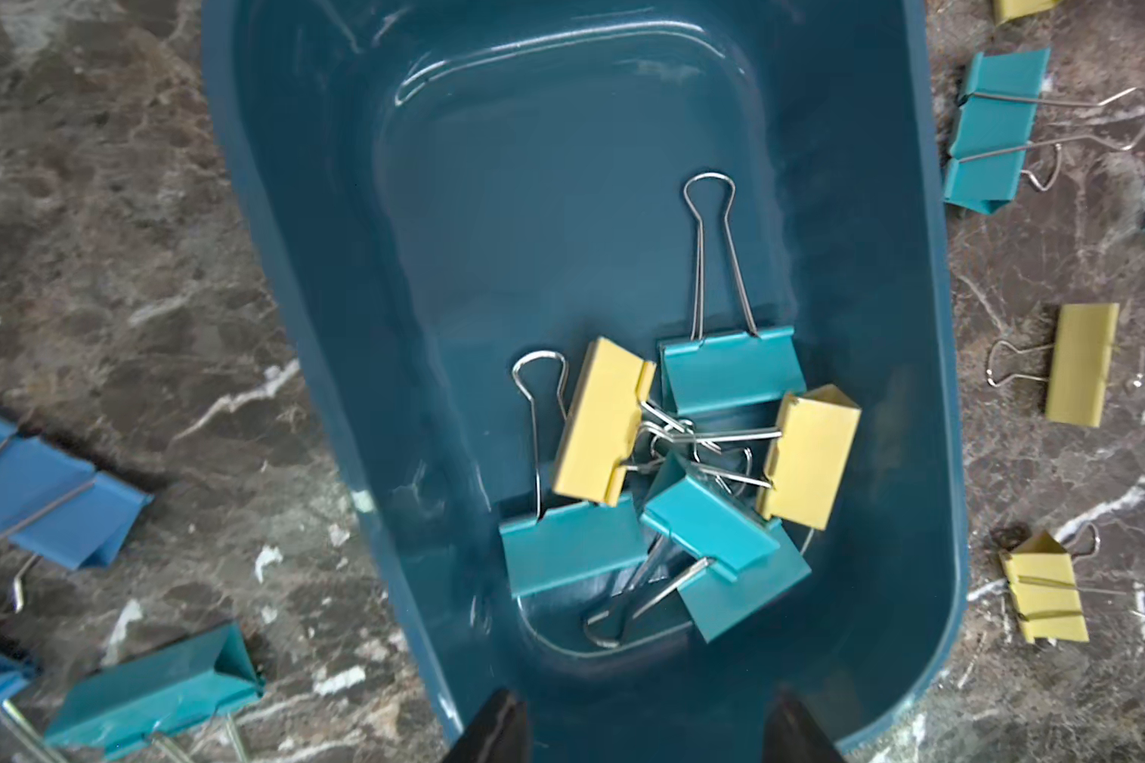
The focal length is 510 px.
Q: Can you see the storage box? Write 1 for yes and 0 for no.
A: 1
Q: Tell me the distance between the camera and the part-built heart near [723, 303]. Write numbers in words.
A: part-built heart not visible
